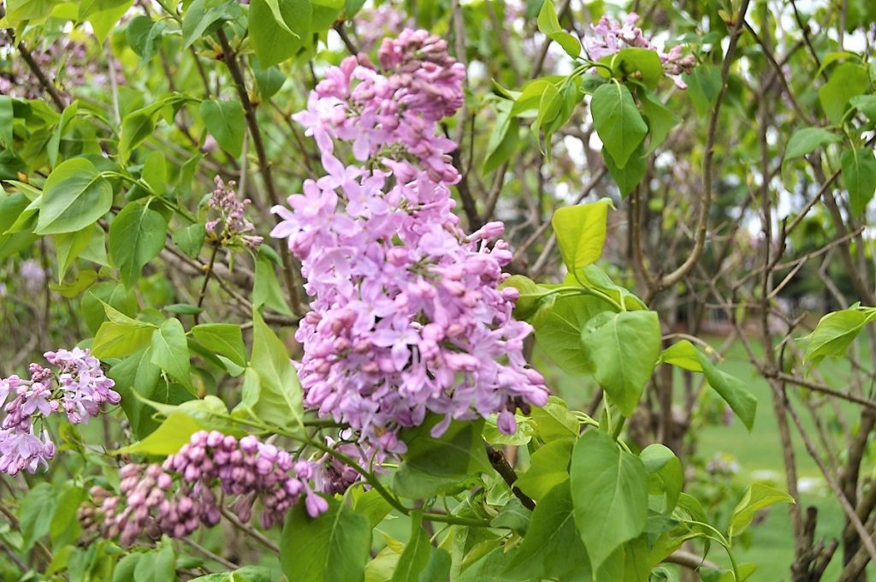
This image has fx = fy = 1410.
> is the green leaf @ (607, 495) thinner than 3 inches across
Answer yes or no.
yes
